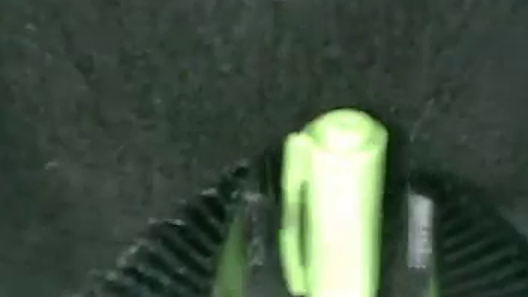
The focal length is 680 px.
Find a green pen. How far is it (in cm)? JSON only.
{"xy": [333, 161], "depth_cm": 11.5}
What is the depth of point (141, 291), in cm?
9.6
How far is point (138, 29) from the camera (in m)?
0.113
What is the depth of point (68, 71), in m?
0.118
